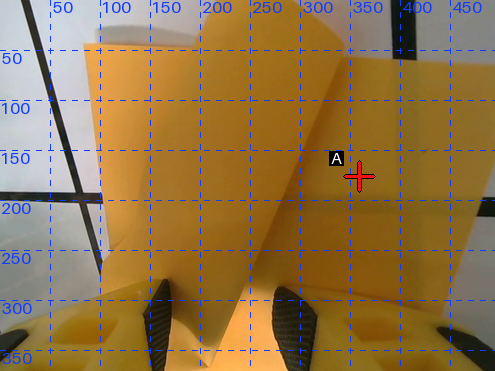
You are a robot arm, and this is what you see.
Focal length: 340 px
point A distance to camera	2.6 inches.
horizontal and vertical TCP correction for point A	Right by 1.0 inches / up by 1.6 inches.
